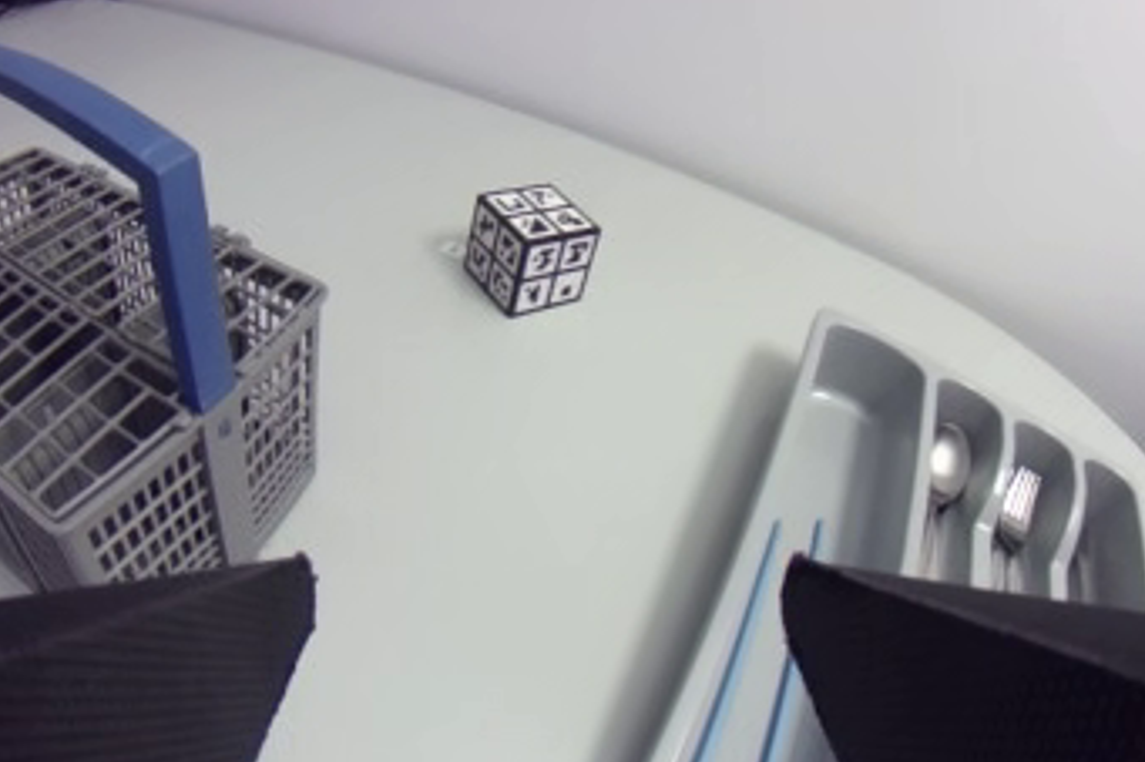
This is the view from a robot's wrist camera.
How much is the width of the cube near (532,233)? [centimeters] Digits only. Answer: 8
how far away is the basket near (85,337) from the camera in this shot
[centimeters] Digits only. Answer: 25
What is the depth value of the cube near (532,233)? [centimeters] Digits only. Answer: 47
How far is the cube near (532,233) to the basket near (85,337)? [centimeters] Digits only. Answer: 28
